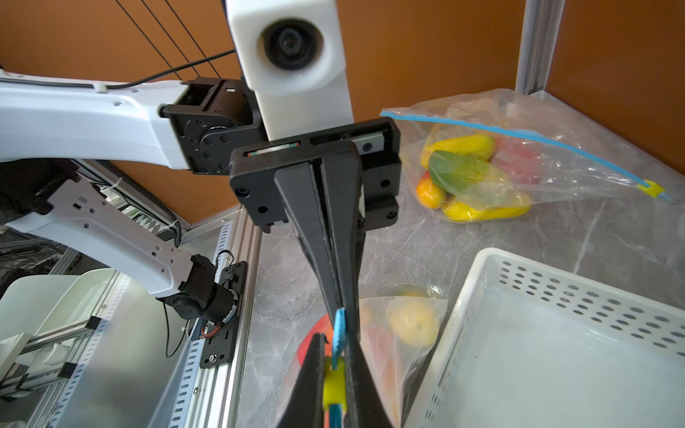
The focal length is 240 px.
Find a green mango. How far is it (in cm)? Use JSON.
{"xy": [455, 170], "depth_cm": 34.1}
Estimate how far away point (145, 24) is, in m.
0.434
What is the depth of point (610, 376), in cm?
25.3
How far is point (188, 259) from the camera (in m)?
0.417
